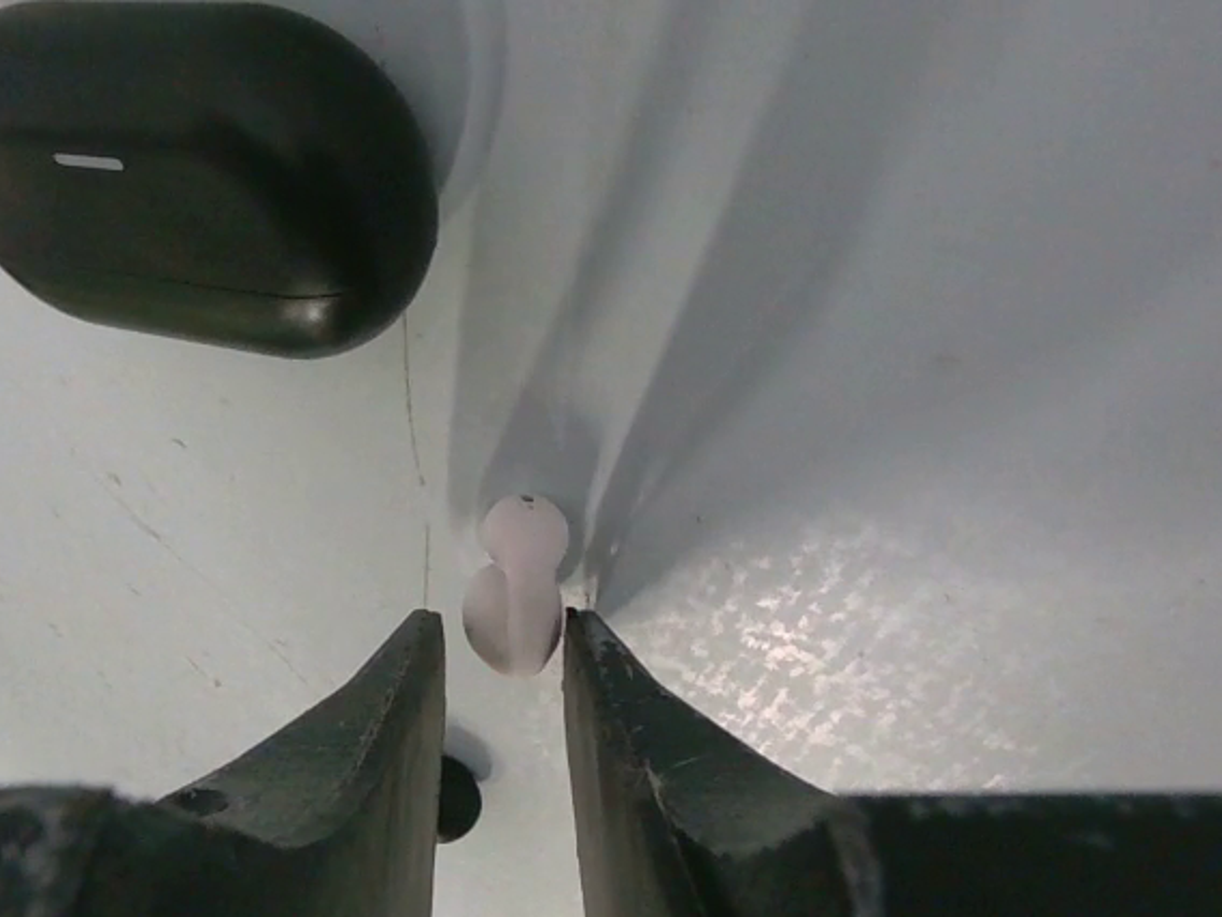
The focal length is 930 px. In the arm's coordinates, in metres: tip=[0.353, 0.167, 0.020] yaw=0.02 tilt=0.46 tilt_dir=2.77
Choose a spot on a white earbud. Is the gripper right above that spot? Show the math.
White earbud: at (513, 605)
Going straight down, the gripper lands at: (503, 626)
Error right in the image ≈ 0.002 m
Error up in the image ≈ 0.008 m
Image right, in the arm's axes = (cos(yaw), sin(yaw)) = (cos(0.02), sin(0.02)) = (1.000, 0.020)
Image up, in the arm's axes = (-sin(yaw), cos(yaw)) = (-0.020, 1.000)
Move = error right · image right + error up · image up = 0.002 · (1.000, 0.020) + 0.008 · (-0.020, 1.000) = (0.002, 0.008) m
Goal = tip + move = (0.353, 0.167) + (0.002, 0.008) = (0.355, 0.175) m
Distance to move = √(0.002² + 0.008²) = 0.008 m
Lined up (within 0.02 m)? 0.008 < 0.02, so yes
